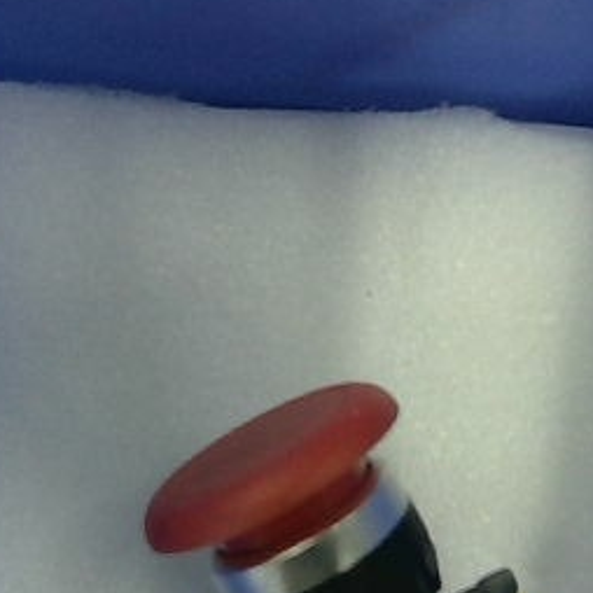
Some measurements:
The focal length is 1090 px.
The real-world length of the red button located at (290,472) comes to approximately 4 centimeters.
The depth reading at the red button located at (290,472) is 15 centimeters.
